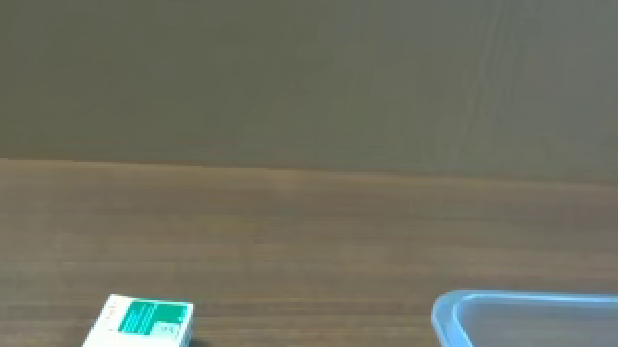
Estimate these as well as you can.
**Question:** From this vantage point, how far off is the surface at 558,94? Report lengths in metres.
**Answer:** The distance from the camera to the surface at 558,94 is 0.648 metres.

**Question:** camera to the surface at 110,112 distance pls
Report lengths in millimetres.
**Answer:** Measured from the camera, the surface at 110,112 is 583 millimetres away.

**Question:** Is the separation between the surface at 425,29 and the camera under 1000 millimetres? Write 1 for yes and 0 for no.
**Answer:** 1

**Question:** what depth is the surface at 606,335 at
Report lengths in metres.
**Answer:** The distance from the camera to the surface at 606,335 is 0.297 metres.

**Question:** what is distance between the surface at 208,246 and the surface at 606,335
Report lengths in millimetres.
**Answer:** From the surface at 208,246 to the surface at 606,335 it is 277 millimetres.

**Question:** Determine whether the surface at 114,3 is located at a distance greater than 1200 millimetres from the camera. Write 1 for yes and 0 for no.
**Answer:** 0

